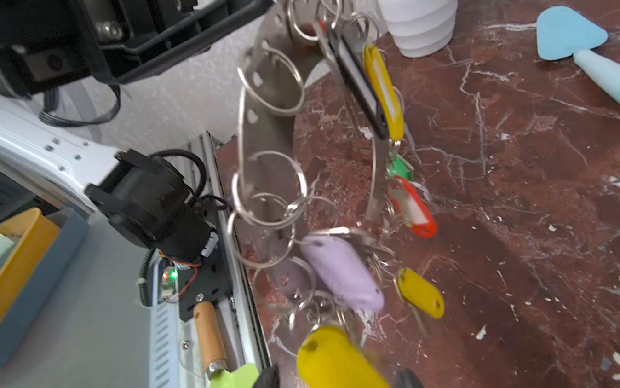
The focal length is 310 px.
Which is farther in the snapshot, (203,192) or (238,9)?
(203,192)

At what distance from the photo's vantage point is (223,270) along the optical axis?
0.404m

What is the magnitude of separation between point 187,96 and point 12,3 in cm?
57.0

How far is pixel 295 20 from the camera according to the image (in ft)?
0.372

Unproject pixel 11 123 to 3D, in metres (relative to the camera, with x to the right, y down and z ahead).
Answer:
(-0.332, -0.074, 0.375)

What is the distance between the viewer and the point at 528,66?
400 mm

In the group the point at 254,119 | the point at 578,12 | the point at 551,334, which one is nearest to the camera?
the point at 254,119

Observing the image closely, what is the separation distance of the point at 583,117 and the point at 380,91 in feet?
1.098

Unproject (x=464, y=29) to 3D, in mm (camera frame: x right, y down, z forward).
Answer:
(262, -260, 517)

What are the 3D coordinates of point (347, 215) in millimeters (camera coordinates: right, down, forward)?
(46, 26, 383)

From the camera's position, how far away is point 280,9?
112 millimetres

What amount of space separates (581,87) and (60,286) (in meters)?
0.818

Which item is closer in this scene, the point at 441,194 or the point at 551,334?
the point at 551,334

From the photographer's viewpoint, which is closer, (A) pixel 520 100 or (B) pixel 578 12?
(A) pixel 520 100

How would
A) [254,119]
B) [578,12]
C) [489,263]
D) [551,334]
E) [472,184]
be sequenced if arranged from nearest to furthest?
1. [254,119]
2. [551,334]
3. [489,263]
4. [472,184]
5. [578,12]

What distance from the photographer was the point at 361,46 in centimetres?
12.2

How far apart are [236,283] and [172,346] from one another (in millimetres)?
96

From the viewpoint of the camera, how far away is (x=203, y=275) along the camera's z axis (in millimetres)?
415

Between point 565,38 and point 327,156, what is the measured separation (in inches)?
13.45

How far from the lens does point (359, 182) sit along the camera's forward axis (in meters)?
0.408

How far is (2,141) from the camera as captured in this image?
1.184 feet

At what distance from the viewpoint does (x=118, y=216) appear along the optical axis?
1.130ft

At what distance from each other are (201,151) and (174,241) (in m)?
0.292
